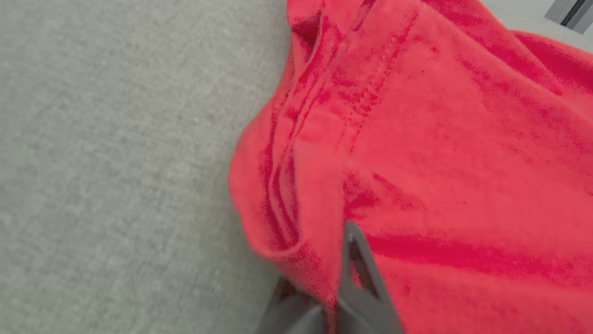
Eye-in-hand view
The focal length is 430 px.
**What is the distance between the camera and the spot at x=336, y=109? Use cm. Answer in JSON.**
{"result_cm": 16.1}

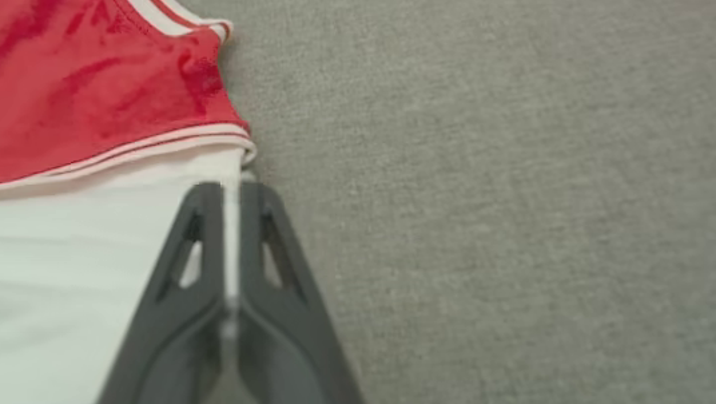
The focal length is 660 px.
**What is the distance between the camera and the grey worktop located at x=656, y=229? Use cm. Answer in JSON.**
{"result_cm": 17.0}

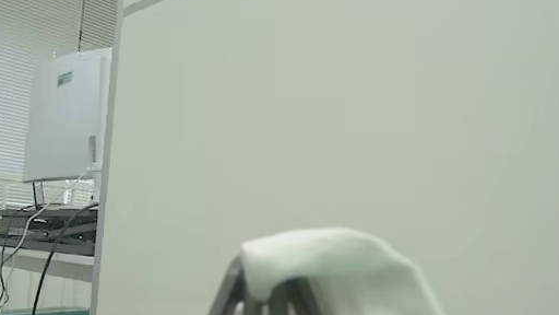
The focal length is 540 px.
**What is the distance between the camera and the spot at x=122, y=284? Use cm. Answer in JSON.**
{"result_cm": 96.3}

